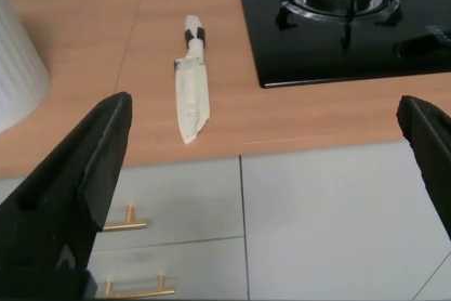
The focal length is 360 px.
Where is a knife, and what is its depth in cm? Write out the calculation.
Pixel: (189, 65)
Opposite edges: (175, 80), (206, 78)
Size in pixels = √((206 - 175)² + (80 - 78)²) = 31 px
Real size ≈ 4.2 cm
Distance = focal length × real size / size in pixels = 360 × 4.2 / 31 = 48.8 cm
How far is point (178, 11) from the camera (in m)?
0.613
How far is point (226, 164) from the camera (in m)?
0.465
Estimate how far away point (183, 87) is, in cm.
45.8
